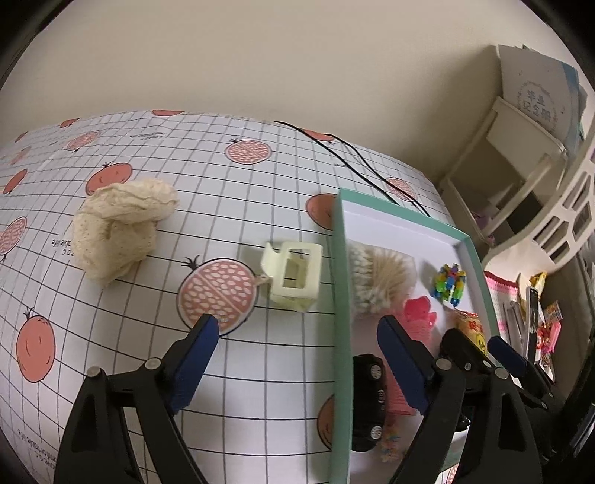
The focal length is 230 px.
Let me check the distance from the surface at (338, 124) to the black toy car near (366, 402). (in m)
0.462 meters
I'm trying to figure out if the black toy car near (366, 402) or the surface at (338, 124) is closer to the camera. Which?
The black toy car near (366, 402)
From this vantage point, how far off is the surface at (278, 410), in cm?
13.5 centimeters
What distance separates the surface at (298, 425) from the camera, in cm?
13.2 centimeters
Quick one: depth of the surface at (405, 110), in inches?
14.3 inches
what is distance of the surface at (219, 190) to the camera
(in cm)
23.7 centimeters
